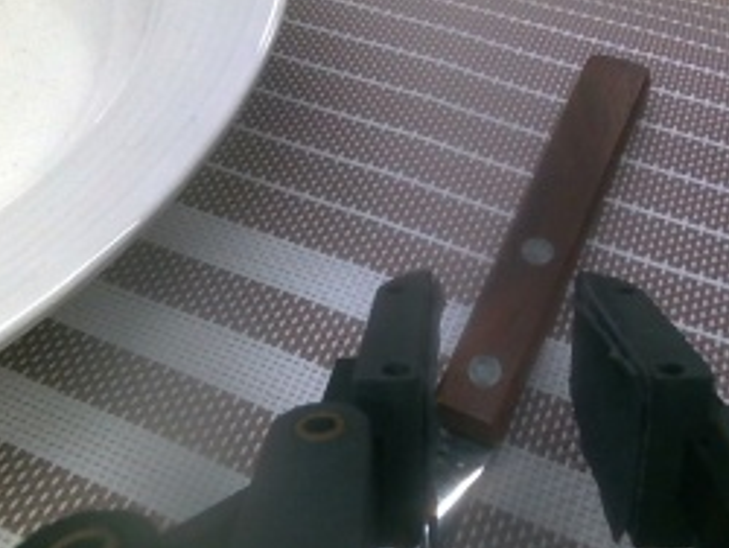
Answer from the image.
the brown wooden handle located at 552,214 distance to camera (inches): 4
